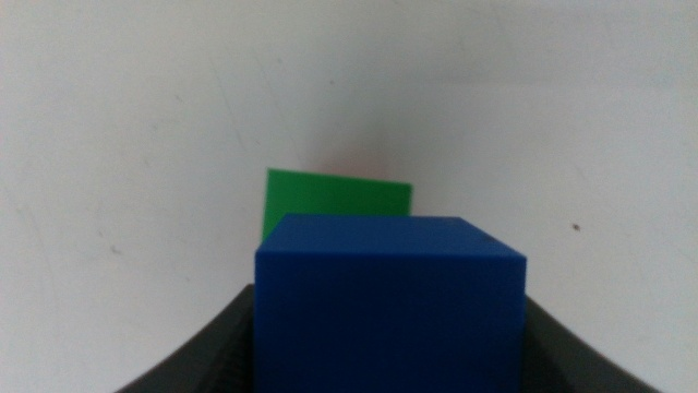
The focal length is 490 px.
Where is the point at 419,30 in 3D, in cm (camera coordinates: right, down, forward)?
(3.8, -9.1, 27.2)

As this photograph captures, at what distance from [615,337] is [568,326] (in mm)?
27

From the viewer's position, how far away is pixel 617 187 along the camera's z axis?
10.77 inches

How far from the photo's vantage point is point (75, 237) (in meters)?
0.265

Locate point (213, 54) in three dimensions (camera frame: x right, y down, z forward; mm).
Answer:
(-73, -76, 267)

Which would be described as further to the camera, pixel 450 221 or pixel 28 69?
pixel 28 69

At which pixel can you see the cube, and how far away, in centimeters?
(389, 300), 10.6 centimeters

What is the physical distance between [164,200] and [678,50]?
0.295 metres

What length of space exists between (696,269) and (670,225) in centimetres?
2.9

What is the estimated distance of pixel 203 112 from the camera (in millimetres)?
267

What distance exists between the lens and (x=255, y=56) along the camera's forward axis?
0.878 feet

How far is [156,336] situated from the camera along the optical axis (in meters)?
0.267

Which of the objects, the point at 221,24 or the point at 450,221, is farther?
the point at 221,24

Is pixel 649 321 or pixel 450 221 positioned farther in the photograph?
pixel 649 321

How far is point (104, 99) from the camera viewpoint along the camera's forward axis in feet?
0.870

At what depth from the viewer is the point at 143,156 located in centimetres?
26.6

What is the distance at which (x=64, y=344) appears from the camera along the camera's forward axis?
26.6 cm

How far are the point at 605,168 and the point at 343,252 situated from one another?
0.727 ft
